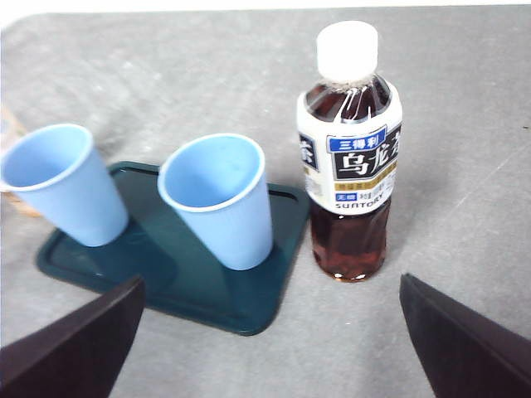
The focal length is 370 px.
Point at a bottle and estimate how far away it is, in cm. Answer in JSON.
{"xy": [349, 116], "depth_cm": 19.9}
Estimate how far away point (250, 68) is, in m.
0.566
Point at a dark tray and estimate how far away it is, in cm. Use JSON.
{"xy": [188, 285], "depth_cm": 34.4}
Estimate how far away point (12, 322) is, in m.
0.353
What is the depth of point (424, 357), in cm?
10.7
